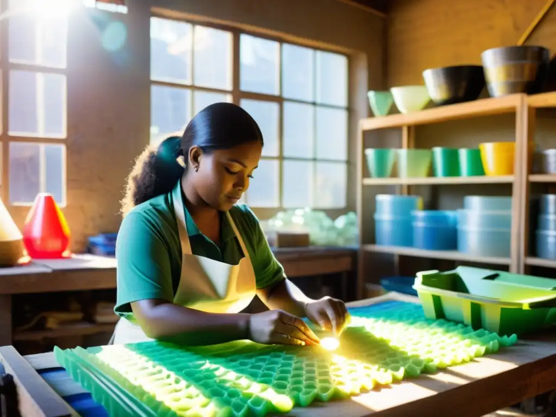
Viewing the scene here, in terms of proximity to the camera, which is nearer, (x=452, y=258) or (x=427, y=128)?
(x=452, y=258)

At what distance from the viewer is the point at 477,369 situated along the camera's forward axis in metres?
1.10

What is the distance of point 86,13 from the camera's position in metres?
2.68

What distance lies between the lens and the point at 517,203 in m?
2.61

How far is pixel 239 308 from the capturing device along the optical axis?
162 centimetres

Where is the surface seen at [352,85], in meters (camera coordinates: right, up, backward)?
(0.55, 0.91, -3.89)

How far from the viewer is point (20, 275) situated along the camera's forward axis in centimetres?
207

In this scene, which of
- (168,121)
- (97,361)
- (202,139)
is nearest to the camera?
(97,361)

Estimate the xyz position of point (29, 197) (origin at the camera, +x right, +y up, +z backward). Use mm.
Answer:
(-1258, 56, -2660)

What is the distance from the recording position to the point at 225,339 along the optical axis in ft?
3.93

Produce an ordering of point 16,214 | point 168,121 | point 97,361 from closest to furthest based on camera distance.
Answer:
point 97,361, point 16,214, point 168,121

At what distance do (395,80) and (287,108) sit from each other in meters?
0.87

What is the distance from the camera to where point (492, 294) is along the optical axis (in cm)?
163

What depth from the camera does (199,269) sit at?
4.73 feet

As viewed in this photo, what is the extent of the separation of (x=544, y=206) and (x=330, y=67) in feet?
6.07

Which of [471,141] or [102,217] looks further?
[471,141]

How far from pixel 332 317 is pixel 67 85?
1.99 metres

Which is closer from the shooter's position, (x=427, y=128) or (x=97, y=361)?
(x=97, y=361)

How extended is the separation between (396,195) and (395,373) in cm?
238

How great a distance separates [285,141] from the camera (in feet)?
11.7

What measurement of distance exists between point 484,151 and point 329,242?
1.09 m

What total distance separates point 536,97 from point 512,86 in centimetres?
14

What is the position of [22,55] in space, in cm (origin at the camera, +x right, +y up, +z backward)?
(-128, 76, -263)
